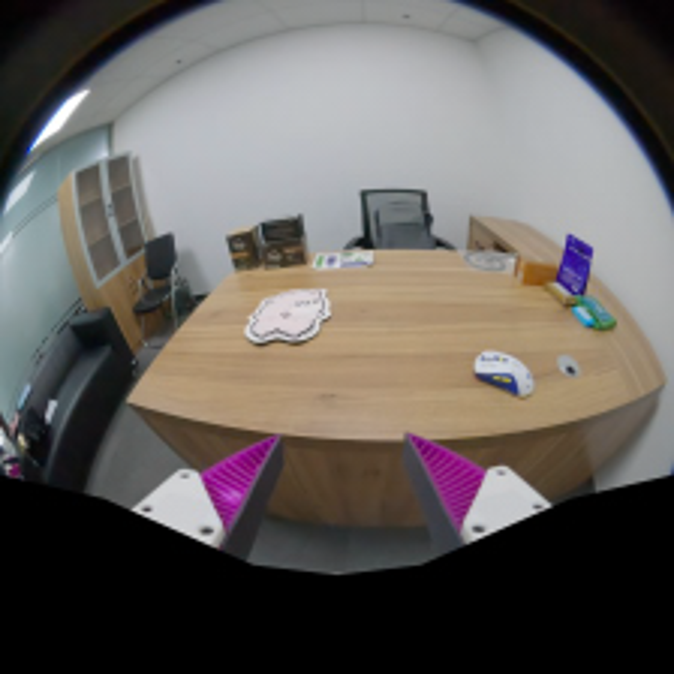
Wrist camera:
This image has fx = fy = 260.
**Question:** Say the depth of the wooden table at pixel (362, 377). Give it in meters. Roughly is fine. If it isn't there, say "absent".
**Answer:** 0.44

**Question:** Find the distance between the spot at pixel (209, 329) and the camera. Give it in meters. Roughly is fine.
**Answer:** 0.61

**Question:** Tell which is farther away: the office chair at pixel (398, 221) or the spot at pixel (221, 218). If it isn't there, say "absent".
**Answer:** spot at pixel (221, 218)

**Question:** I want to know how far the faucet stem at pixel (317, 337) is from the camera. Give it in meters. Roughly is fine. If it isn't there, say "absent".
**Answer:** absent

